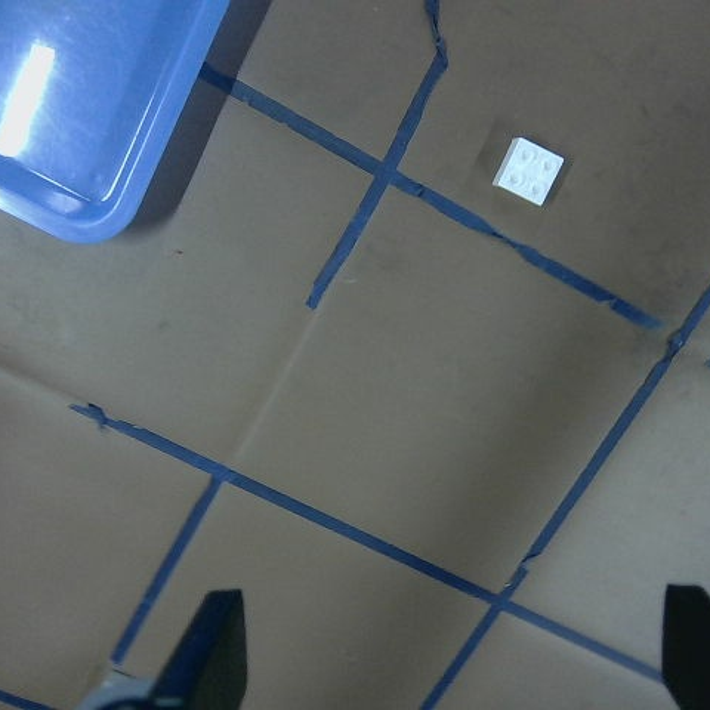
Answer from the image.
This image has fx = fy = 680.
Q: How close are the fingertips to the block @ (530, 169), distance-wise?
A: Roughly 333 mm
